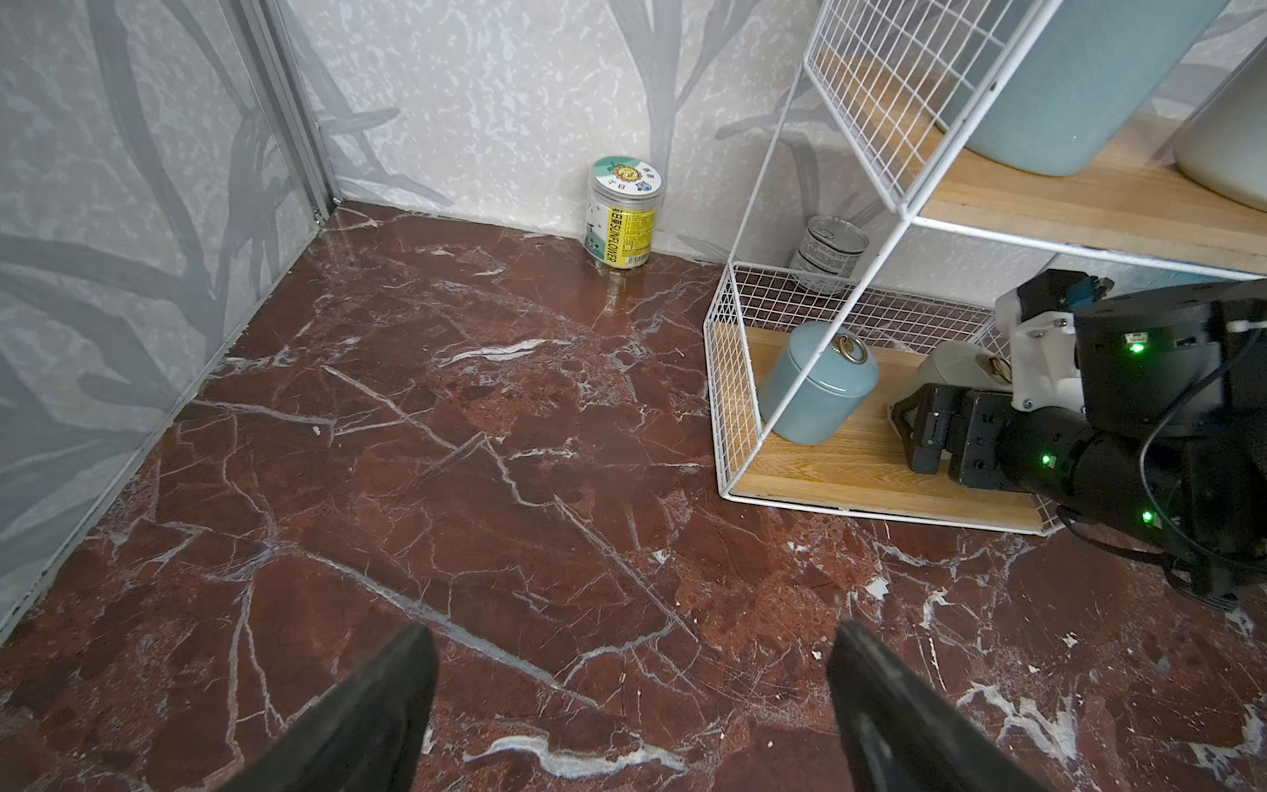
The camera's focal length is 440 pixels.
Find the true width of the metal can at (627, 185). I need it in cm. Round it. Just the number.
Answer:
8
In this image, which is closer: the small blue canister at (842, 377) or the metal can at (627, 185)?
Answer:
small blue canister
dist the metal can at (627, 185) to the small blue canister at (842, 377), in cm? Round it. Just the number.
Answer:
29
